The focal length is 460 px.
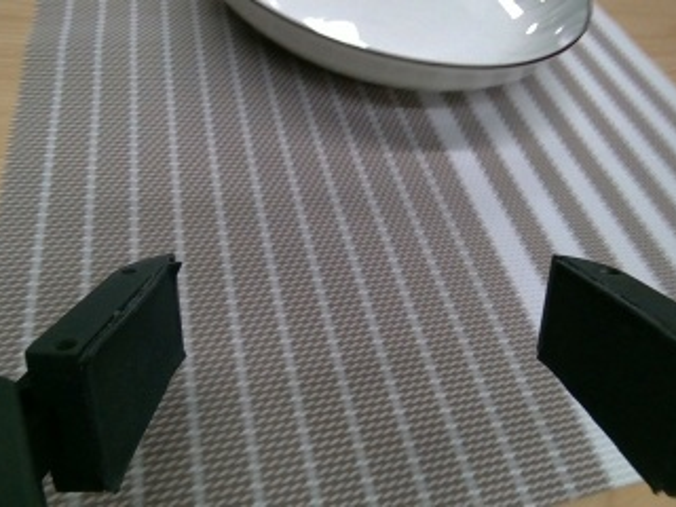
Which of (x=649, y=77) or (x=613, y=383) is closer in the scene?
(x=613, y=383)

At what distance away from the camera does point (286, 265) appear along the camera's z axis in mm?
138

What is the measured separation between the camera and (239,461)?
0.348ft

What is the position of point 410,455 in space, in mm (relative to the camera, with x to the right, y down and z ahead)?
(18, 50, 115)

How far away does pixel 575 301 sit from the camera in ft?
0.285

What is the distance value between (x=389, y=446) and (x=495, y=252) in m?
0.075

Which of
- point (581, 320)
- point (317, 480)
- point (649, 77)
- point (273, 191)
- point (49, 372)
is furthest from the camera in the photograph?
point (649, 77)

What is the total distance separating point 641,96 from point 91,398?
10.61 inches

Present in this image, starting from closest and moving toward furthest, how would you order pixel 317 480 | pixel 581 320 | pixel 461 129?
pixel 581 320 → pixel 317 480 → pixel 461 129

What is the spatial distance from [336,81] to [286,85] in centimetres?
2.2

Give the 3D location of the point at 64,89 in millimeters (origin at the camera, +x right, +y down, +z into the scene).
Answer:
(-97, -58, 158)

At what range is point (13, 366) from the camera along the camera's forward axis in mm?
107

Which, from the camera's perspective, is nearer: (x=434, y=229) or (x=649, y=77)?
(x=434, y=229)

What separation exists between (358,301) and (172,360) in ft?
0.200

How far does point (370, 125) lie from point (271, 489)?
0.430 ft

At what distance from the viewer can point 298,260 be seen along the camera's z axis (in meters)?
0.139

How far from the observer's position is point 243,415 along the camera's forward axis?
11.2 cm

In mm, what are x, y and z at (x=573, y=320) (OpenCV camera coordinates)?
(44, 13, 88)

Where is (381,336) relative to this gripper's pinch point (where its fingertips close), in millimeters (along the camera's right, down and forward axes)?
(7, 16, 17)

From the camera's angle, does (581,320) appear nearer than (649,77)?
Yes

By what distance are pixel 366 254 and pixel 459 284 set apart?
3.1 centimetres

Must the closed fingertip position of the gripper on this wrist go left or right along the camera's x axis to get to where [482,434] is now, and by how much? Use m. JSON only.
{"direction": "right", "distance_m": 0.032}

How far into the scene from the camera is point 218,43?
0.189m

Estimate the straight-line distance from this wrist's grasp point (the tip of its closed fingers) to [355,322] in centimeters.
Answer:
2.2

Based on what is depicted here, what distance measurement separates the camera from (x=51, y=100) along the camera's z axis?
0.155 m

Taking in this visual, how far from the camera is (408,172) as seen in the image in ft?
0.555

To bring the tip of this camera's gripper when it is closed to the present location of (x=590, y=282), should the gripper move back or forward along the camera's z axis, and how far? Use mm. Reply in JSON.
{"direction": "back", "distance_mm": 31}
